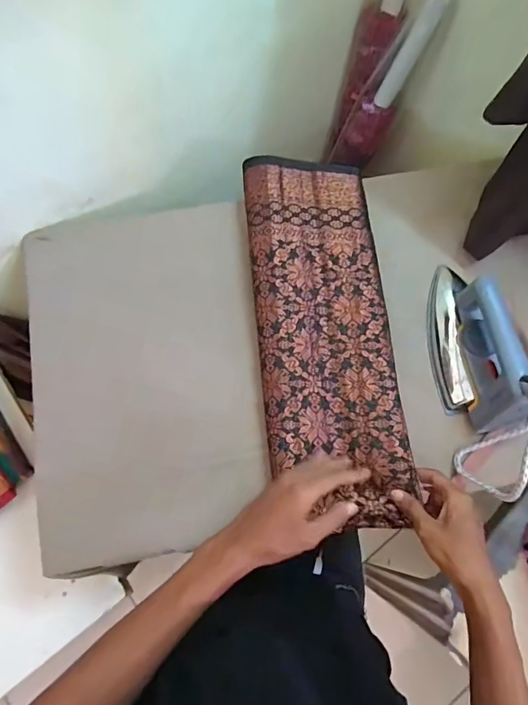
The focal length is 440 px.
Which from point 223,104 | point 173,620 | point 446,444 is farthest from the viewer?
point 223,104

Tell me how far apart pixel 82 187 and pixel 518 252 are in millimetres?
650

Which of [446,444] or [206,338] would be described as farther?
[206,338]

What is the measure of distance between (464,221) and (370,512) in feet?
1.419

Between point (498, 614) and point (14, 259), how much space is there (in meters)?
0.744

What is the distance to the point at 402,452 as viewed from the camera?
51.4 cm

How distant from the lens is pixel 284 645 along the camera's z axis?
367 millimetres

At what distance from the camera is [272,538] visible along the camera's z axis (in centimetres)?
42.9

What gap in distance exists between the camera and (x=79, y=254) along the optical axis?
0.649 metres

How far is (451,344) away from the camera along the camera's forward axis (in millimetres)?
587

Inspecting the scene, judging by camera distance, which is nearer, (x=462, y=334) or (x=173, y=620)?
(x=173, y=620)

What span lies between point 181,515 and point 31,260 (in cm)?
46.2

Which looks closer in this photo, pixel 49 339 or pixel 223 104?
pixel 49 339

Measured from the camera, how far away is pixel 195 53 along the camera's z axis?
64.0 centimetres

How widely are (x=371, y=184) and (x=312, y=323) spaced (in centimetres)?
25.0

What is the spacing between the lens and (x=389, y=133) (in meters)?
0.815

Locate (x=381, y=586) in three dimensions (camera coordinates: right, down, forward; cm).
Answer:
(31.5, 62.9, 117.6)

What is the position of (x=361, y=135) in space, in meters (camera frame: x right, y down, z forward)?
(0.184, -0.411, 0.828)

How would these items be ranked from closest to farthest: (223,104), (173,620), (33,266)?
(173,620)
(33,266)
(223,104)

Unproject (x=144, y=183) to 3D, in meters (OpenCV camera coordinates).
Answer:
(-0.200, -0.281, 0.728)

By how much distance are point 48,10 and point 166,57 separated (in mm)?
166

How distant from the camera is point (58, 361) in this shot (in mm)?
641

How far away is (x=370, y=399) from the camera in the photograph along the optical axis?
0.540 meters
